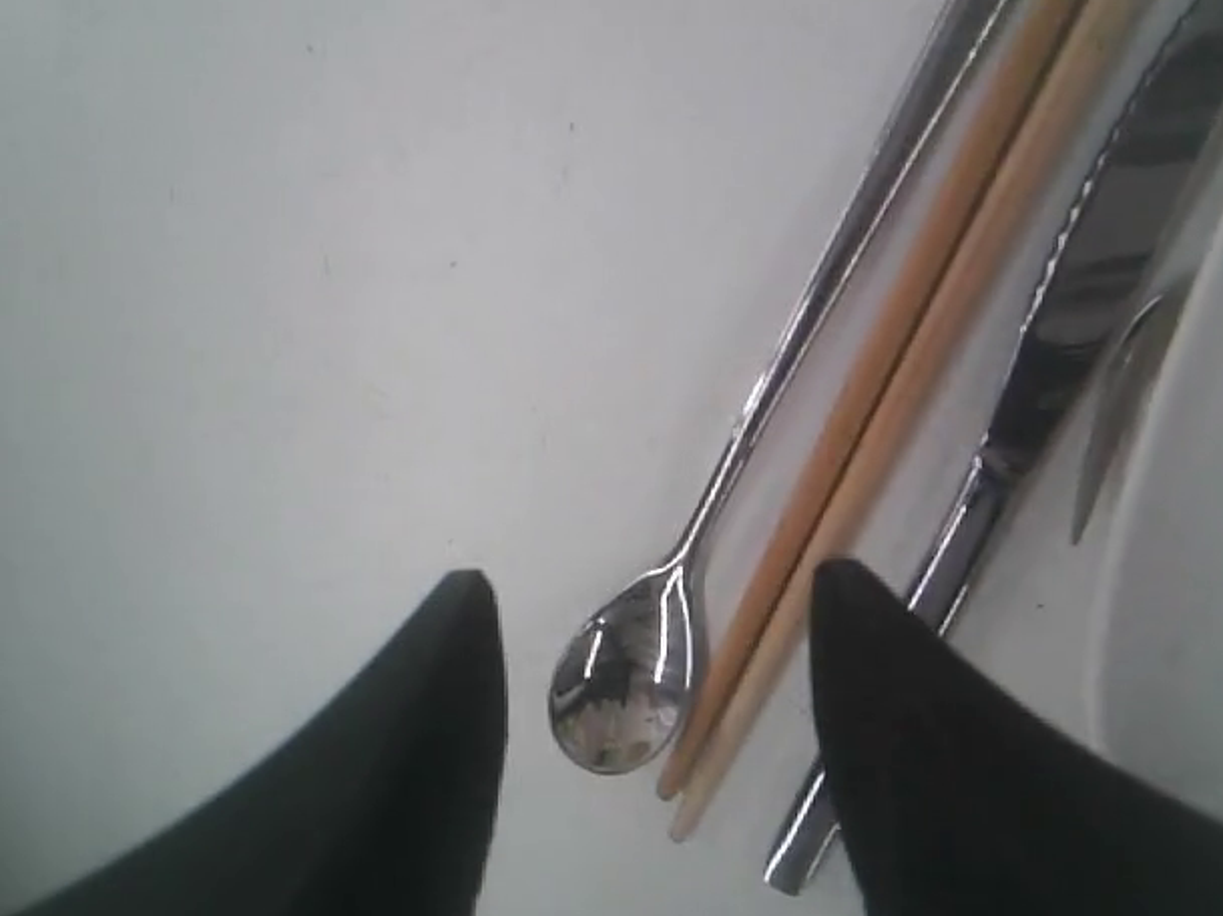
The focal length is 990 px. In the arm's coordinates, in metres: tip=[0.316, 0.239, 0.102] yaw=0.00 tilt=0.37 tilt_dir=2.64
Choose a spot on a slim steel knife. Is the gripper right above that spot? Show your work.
Slim steel knife: pixel (1109, 240)
Where the gripper would land: (777, 522)
Offset right in the image ~ 0.057 m
Offset up in the image ~ 0.060 m
Image right, in the arm's axes = (cos(yaw), sin(yaw)) = (cos(0.00), sin(0.00)) = (1.000, 0.000)
Image up, in the arm's axes = (-sin(yaw), cos(yaw)) = (0.000, 1.000)
Move = offset right * image right + offset up * image up = 0.057 * (1.000, 0.000) + 0.060 * (0.000, 1.000) = (0.057, 0.060) m
Target = tip + move = (0.316, 0.239) + (0.057, 0.060) = (0.373, 0.299) m
Distance to move = sqrt(0.057**2 + 0.060**2) = 0.083 m
Lined up (within 0.02 m)? 0.083 >= 0.02, so no
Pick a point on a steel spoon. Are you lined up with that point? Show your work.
Steel spoon: pixel (627, 667)
Where the gripper would land: (777, 522)
Offset right in the image ~ -0.031 m
Offset up in the image ~ -0.036 m
Image right, in the arm's axes = (cos(yaw), sin(yaw)) = (cos(0.00), sin(0.00)) = (1.000, 0.000)
Image up, in the arm's axes = (-sin(yaw), cos(yaw)) = (0.000, 1.000)
Move = offset right * image right + offset up * image up = -0.031 * (1.000, 0.000) + (-0.036) * (0.000, 1.000) = (-0.031, -0.036) m
Target = tip + move = (0.316, 0.239) + (-0.031, -0.036) = (0.285, 0.203) m
Distance to move = sqrt((-0.031)**2 + (-0.036)**2) = 0.048 m
Lined up (within 0.02 m)? 0.048 >= 0.02, so no
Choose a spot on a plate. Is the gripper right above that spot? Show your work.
Plate: pixel (1185, 661)
Where the gripper would land: (777, 522)
Offset right in the image ~ 0.079 m
Offset up in the image ~ -0.018 m
Image right, in the arm's axes = (cos(yaw), sin(yaw)) = (cos(0.00), sin(0.00)) = (1.000, 0.000)
Image up, in the arm's axes = (-sin(yaw), cos(yaw)) = (0.000, 1.000)
Move = offset right * image right + offset up * image up = 0.079 * (1.000, 0.000) + (-0.018) * (0.000, 1.000) = (0.079, -0.018) m
Target = tip + move = (0.316, 0.239) + (0.079, -0.018) = (0.395, 0.221) m
Distance to move = sqrt(0.079**2 + (-0.018)**2) = 0.081 m
Lined up (within 0.02 m)? 0.081 >= 0.02, so no
